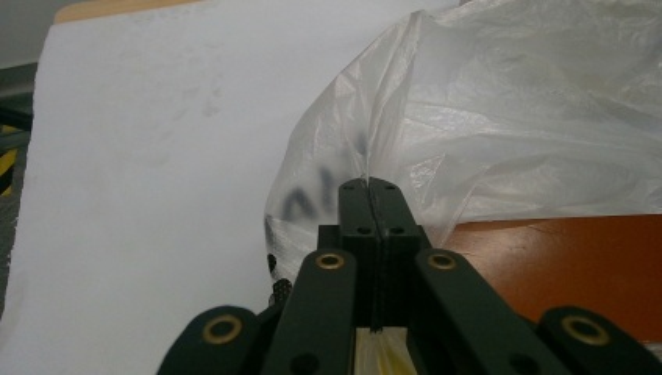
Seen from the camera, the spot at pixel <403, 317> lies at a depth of 83 millimeters.
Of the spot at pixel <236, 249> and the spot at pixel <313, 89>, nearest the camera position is the spot at pixel <236, 249>.
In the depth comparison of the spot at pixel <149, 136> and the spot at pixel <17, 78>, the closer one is the spot at pixel <149, 136>.
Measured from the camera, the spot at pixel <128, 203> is 202 millimeters away.
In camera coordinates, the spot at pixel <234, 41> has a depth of 312 millimeters.
